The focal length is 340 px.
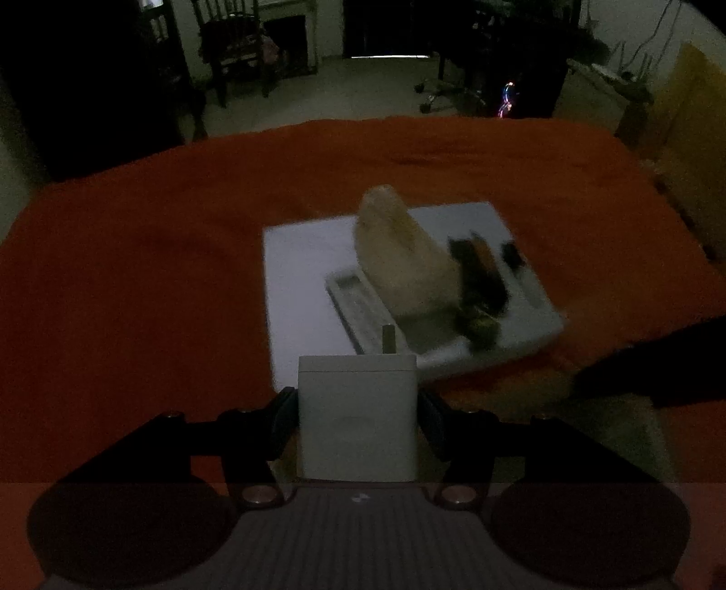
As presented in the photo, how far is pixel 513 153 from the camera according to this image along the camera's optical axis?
2.125 ft

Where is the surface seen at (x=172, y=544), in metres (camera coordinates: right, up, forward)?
(-0.032, -0.039, 0.039)

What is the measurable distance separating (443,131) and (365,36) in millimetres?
2416

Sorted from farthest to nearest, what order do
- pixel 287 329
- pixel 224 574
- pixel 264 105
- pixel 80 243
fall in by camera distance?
pixel 264 105 > pixel 80 243 > pixel 287 329 > pixel 224 574

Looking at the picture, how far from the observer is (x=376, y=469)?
0.416ft

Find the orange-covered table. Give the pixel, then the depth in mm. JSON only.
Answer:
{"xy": [136, 282], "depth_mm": 457}

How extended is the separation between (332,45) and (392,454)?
326.2 cm

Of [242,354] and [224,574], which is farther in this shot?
[242,354]

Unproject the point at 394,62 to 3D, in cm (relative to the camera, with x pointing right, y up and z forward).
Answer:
(25.3, 216.6, 234.0)

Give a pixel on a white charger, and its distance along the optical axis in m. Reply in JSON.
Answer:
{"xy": [357, 418], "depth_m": 0.131}

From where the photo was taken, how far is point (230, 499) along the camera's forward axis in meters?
0.06

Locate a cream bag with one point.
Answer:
[404,259]

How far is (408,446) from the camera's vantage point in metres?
0.13

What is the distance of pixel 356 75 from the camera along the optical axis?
7.052 feet

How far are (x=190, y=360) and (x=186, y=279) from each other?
139 mm

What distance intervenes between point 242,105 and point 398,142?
190.2 cm

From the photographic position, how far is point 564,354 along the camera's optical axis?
38.5 cm

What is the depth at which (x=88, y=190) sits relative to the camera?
0.62 meters

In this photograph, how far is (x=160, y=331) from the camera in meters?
0.41

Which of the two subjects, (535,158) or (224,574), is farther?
(535,158)
